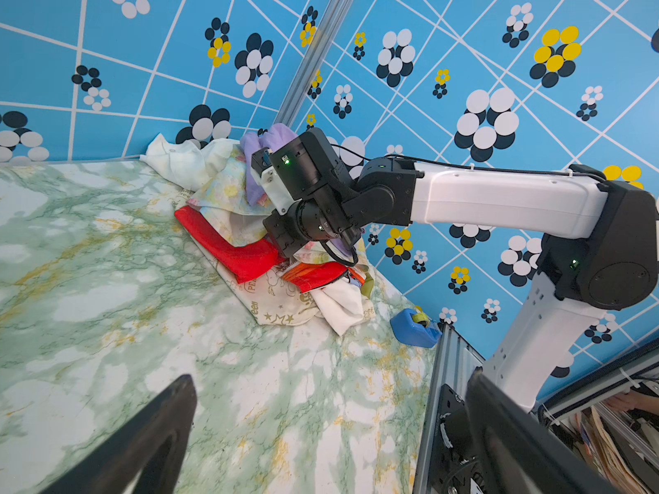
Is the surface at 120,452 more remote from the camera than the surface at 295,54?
no
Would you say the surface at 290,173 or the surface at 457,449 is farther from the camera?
surface at 457,449
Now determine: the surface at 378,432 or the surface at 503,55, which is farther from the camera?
surface at 503,55
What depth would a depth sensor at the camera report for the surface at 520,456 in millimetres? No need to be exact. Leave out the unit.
71
